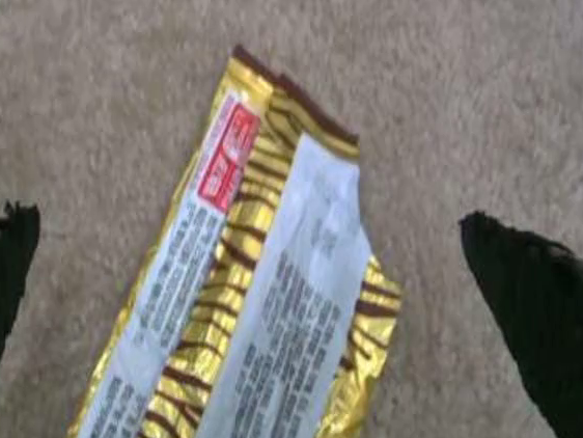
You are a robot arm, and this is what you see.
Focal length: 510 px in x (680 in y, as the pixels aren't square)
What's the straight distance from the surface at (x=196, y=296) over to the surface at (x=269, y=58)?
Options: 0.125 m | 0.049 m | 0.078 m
0.078 m
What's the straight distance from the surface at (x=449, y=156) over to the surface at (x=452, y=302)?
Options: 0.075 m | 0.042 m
0.042 m
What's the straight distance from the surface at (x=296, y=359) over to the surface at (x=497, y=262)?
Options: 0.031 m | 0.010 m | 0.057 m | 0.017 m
0.057 m
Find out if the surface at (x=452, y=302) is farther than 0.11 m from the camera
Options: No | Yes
Yes
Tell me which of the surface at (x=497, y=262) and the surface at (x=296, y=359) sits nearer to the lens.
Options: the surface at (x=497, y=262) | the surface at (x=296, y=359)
the surface at (x=497, y=262)
